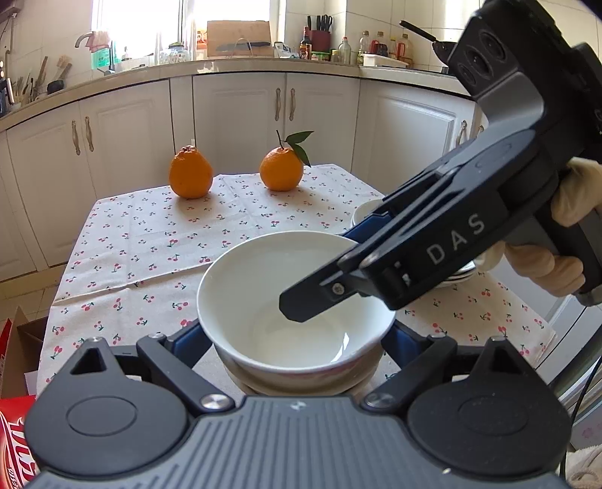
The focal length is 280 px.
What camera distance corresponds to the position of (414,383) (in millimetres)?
65

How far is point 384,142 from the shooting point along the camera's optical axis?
3.638ft

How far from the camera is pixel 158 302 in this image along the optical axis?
0.874 feet

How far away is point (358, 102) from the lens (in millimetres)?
1171

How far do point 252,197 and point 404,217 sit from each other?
1.360 ft

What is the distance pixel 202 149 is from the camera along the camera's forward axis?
1021mm

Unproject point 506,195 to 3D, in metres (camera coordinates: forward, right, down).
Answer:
(0.067, 0.064, -0.017)

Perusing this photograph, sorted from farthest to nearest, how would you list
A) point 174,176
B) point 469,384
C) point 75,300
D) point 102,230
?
point 174,176
point 102,230
point 75,300
point 469,384

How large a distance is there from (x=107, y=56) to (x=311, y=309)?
1567mm

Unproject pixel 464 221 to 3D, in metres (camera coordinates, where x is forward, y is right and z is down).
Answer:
(0.071, 0.049, -0.009)

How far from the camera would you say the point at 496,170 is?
67 mm

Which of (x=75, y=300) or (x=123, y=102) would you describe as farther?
(x=123, y=102)

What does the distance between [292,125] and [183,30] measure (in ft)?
2.828

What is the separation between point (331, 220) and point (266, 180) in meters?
0.150

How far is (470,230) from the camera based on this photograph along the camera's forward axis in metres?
0.071

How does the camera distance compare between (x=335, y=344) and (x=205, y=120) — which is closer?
(x=335, y=344)

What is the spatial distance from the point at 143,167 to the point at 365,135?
3.212 feet

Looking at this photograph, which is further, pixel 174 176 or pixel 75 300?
pixel 174 176

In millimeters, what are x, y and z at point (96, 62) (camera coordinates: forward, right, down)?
(887, -1024, -968)

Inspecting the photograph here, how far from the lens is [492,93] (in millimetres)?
107

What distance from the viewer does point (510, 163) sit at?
0.212ft

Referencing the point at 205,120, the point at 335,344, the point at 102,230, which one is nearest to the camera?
the point at 335,344

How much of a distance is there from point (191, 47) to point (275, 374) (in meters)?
1.547
